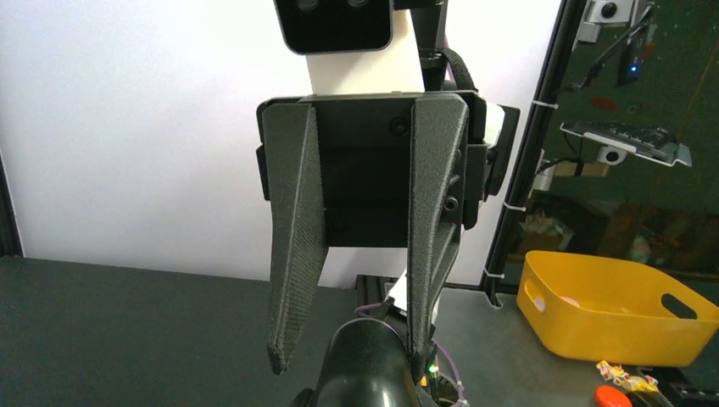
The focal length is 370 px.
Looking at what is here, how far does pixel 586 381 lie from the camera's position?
0.602 meters

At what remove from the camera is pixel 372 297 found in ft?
2.456

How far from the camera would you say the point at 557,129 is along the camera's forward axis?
695 millimetres

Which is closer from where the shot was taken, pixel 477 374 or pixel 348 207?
pixel 348 207

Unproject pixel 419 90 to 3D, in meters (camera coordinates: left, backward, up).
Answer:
(-0.024, -0.156, 0.049)

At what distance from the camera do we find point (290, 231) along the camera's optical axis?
0.411ft

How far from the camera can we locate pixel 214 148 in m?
0.686

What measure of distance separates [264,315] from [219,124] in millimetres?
356

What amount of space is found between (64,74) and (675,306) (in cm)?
121.6

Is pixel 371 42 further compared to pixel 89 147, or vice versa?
pixel 89 147

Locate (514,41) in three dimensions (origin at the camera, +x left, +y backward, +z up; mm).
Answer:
(-268, -646, 292)

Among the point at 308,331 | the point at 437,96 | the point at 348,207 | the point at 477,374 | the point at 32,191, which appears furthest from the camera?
the point at 32,191

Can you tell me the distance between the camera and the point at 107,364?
51.4 centimetres

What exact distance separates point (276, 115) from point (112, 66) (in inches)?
26.10

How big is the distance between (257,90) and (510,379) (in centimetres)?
64.4

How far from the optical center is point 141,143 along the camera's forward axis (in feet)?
2.227

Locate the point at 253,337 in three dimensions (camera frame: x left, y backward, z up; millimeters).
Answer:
(179, -603, -216)

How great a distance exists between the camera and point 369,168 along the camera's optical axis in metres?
0.163

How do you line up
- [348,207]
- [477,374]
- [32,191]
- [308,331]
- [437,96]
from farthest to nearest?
[32,191]
[308,331]
[477,374]
[348,207]
[437,96]

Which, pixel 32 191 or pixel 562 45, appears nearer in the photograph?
pixel 562 45

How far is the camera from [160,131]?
0.672m

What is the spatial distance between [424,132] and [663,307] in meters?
0.880

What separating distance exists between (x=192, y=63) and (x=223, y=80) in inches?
2.26
